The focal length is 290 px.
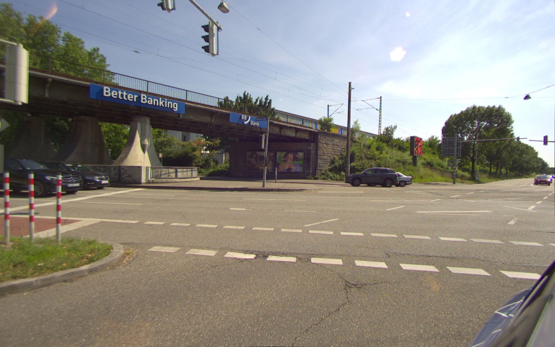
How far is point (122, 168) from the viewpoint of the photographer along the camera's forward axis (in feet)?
58.2

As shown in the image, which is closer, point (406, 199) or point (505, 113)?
point (406, 199)

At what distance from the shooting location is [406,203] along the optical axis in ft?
39.1

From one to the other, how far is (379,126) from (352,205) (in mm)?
43170

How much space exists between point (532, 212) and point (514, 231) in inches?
171

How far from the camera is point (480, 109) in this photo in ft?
161

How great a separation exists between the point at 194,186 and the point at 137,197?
4.83 meters

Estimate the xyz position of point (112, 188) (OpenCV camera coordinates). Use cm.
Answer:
(-929, 104, 1651)

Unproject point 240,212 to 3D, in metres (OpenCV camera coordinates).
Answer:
(-1.06, 1.30, 9.21)

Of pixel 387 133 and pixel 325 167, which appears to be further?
pixel 387 133

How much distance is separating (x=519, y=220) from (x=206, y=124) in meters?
26.4

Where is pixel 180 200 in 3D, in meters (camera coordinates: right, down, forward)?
(-3.85, 1.20, 11.86)

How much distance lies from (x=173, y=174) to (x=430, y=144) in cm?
6958

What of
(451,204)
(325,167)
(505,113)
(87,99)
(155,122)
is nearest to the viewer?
(451,204)

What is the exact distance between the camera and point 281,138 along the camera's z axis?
3887cm

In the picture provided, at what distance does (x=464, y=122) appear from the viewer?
1948 inches

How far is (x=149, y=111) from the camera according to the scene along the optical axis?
2246cm

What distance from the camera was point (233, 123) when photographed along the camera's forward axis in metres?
28.5

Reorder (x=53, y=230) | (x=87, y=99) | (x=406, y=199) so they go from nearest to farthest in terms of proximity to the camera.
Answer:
(x=53, y=230) → (x=406, y=199) → (x=87, y=99)

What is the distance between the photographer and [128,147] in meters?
20.5

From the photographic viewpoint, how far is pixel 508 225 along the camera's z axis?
7.65m

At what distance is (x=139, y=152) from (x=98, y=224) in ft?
51.7

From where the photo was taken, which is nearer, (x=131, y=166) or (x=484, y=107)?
(x=131, y=166)
